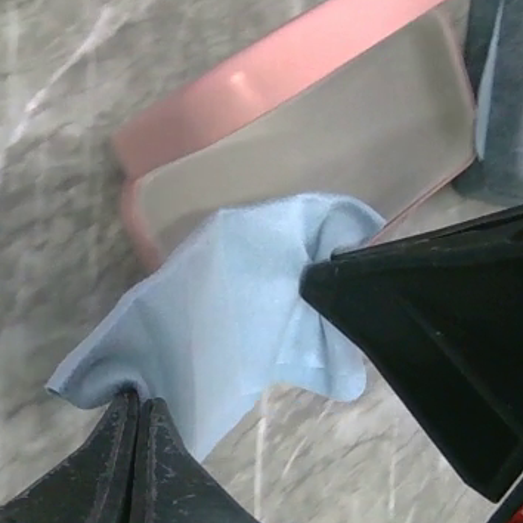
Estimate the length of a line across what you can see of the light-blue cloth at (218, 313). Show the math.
Real size: about 4.9 cm
Edge pixels: (189, 237), (254, 404)
Apparent size = sqrt((254 - 189)^2 + (404 - 237)^2) = 179 px
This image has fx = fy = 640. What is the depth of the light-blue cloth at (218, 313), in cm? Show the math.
Depth = focal length * real size / apparent size = 640 * 4.9 / 179 = 17.5 cm
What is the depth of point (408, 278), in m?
0.160
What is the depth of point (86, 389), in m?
0.145
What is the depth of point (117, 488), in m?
0.090
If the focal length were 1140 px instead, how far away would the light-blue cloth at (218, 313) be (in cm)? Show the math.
Depth = focal length * real size / apparent size = 1140 * 4.9 / 179 = 31.2 cm
